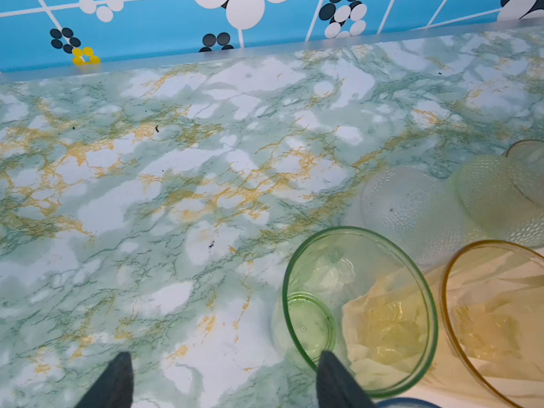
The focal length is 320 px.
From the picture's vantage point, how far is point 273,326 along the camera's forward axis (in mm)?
310

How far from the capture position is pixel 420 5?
0.527 metres

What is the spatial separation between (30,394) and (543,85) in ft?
2.322

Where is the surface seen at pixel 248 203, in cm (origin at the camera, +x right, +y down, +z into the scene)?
(-2.8, -0.1, 35.5)

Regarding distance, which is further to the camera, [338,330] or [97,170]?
[97,170]

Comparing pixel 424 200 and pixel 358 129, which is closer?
pixel 424 200

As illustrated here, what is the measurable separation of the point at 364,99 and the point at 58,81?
41.2 cm

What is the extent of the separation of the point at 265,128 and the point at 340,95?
11.8 centimetres

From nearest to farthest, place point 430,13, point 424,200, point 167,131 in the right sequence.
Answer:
1. point 424,200
2. point 167,131
3. point 430,13

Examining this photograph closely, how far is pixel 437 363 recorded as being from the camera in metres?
0.206

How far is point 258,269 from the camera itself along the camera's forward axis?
0.328 m

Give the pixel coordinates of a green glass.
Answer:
[310,329]

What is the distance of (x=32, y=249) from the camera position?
0.952 feet

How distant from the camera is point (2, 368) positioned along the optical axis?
248 mm

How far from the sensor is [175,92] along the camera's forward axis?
0.401 m

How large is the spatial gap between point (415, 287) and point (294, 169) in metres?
0.206

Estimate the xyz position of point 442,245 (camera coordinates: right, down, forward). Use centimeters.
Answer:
(12.3, 2.8, 26.4)

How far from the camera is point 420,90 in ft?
1.549
